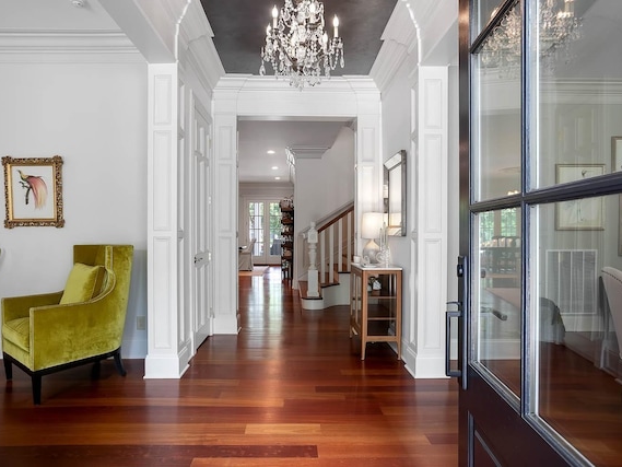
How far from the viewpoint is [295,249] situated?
877cm

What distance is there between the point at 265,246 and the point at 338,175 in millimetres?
6517

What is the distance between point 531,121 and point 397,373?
291cm

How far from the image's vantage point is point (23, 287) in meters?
3.82

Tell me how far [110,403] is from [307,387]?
1.33m

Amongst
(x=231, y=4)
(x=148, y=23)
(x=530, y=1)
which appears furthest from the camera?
(x=231, y=4)

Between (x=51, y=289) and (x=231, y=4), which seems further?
(x=51, y=289)

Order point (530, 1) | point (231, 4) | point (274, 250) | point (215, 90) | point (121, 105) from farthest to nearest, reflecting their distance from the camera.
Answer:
point (274, 250)
point (215, 90)
point (121, 105)
point (231, 4)
point (530, 1)

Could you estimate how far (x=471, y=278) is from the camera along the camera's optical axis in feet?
3.93

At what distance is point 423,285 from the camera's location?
3412 millimetres

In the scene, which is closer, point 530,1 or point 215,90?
point 530,1

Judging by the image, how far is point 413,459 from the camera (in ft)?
7.15

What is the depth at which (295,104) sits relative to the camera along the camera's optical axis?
15.8ft

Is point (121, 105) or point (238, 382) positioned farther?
point (121, 105)

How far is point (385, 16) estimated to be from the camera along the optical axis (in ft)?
11.3

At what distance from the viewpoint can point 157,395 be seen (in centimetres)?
298

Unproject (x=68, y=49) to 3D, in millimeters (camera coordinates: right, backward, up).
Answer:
(-2138, -3776, 1617)

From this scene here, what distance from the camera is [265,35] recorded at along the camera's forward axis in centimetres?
372

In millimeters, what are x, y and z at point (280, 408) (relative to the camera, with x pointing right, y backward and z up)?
(-197, -2776, -1122)

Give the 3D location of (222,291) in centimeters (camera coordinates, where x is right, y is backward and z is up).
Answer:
(-98, -479, -64)

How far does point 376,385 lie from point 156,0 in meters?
3.08

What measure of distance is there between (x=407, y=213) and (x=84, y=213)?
112 inches

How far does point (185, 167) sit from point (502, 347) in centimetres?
304
